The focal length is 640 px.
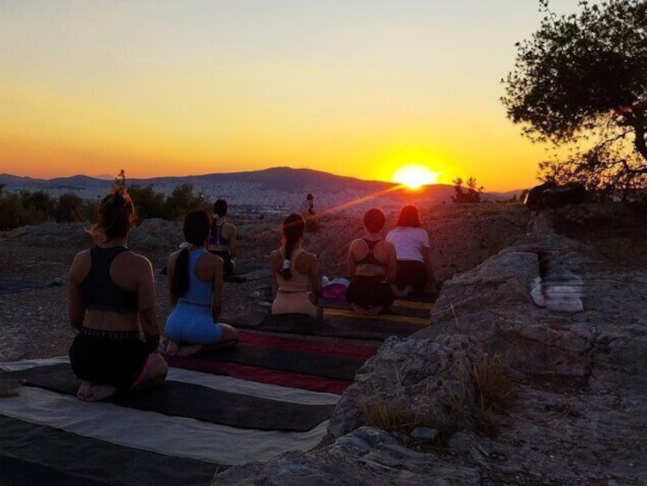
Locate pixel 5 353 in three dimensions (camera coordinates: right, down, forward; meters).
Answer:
(-3.13, 1.09, 6.23)

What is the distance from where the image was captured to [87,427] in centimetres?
378

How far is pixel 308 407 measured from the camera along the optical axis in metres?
4.30

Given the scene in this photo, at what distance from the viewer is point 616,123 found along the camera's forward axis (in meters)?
9.98

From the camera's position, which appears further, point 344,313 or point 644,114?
point 644,114

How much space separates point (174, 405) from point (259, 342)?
214cm

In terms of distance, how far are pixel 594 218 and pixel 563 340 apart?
7238mm

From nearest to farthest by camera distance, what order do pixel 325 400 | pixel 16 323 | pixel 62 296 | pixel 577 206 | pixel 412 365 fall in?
pixel 412 365
pixel 325 400
pixel 16 323
pixel 62 296
pixel 577 206

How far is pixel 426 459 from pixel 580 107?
8983 mm

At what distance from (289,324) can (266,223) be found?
10051 millimetres

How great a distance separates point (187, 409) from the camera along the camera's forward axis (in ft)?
13.5

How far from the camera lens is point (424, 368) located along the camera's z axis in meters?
3.29

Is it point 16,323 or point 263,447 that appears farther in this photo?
point 16,323

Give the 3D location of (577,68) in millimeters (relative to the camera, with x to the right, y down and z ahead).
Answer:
(3950, -2709, 9916)

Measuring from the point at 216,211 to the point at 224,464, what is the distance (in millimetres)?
6986

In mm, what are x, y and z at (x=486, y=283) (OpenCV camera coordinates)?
(1515, 375, 5918)

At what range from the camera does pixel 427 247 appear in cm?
911

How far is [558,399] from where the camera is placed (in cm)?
339

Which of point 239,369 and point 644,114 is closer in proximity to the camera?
point 239,369

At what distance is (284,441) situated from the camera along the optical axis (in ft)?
12.1

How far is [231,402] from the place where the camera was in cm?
433

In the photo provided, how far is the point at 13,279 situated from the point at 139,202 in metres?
12.4

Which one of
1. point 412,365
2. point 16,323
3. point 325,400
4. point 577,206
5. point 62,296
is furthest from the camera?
point 577,206
